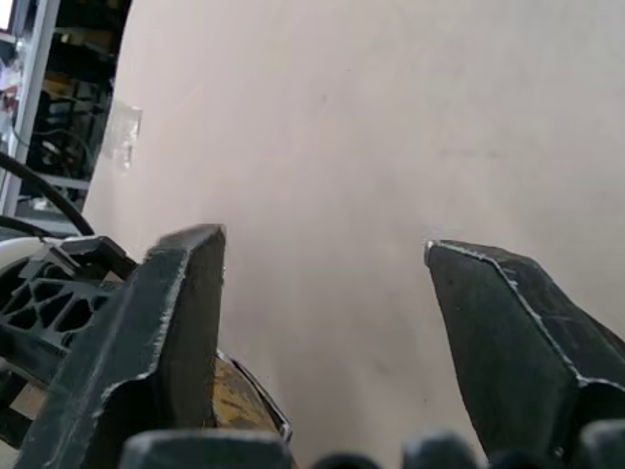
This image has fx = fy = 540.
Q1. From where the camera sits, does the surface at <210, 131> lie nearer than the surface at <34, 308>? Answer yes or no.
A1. no

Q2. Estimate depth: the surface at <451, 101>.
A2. The distance from the camera to the surface at <451, 101> is 177 mm.

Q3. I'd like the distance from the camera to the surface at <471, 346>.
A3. The distance between the lens and the surface at <471, 346> is 92 mm.

